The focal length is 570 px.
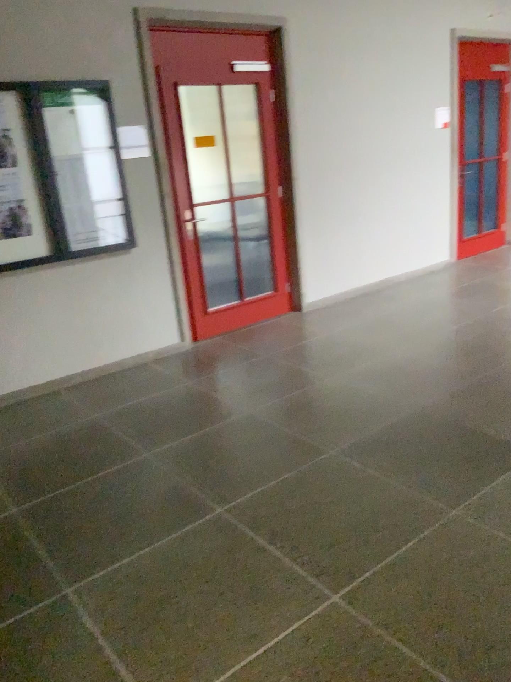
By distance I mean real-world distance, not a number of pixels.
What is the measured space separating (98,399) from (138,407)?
35 centimetres

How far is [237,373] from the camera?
401 centimetres

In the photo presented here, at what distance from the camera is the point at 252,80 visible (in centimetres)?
472

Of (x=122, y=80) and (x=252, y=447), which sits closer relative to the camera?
(x=252, y=447)

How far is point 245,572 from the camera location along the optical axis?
207 cm

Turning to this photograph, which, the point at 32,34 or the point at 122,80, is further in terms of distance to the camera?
the point at 122,80

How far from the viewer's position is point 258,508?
8.02 ft

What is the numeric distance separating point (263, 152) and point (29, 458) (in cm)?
318

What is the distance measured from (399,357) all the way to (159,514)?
7.26ft

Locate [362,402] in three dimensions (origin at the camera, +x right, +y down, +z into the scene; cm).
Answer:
(64, 41, 338)

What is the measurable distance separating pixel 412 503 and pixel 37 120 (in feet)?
10.4

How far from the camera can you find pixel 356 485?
2557mm

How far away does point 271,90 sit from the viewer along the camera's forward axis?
4.84 m

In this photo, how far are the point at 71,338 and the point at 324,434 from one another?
204cm

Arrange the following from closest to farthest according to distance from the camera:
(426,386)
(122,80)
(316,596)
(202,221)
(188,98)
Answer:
1. (316,596)
2. (426,386)
3. (122,80)
4. (188,98)
5. (202,221)

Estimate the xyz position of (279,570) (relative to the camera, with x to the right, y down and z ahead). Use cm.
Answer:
(9, 86, 207)

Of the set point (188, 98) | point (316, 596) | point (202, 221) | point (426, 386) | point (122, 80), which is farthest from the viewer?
point (202, 221)

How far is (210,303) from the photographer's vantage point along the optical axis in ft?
16.1

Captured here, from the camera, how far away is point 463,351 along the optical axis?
4.01 meters

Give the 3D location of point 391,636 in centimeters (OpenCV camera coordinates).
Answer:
(42, 93, 175)

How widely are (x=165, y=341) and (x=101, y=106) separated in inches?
70.3

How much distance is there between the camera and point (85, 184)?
3.92 metres

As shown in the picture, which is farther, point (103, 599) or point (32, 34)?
point (32, 34)
